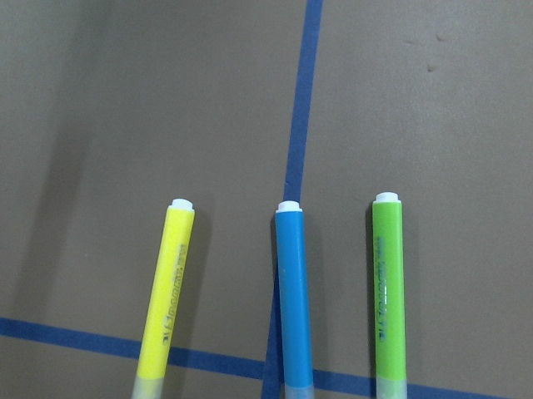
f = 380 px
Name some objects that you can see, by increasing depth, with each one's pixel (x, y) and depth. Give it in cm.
1. green marker: [391, 367]; 19.8 cm
2. blue marker: [296, 347]; 20.0 cm
3. yellow marker: [168, 277]; 21.0 cm

